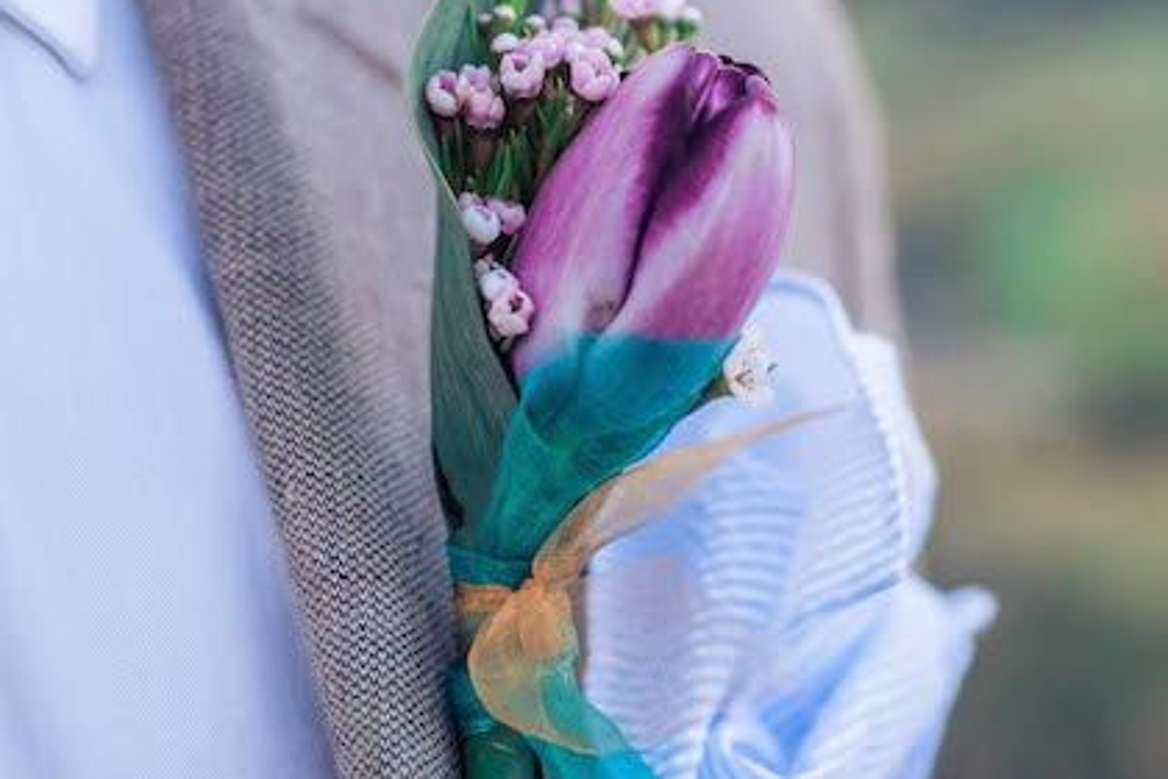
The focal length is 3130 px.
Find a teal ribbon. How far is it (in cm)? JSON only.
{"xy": [604, 769], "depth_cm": 37.0}
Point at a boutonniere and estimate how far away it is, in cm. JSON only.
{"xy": [577, 363], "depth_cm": 34.7}
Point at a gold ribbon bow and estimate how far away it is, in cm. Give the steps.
Position in the image: (554, 588)
Endpoints: (485, 708), (807, 410)
Span in pixels = √((807 - 485)² + (708 - 410)²) = 439 px
Real span ≈ 5.2 cm
Depth = focal length × real span / span in pixels = 3130 × 5.2 / 439 = 37.1 cm
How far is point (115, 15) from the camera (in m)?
0.41
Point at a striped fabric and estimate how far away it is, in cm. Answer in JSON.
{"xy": [785, 635], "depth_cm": 39.9}
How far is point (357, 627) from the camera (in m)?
0.37
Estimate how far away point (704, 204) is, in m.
0.34
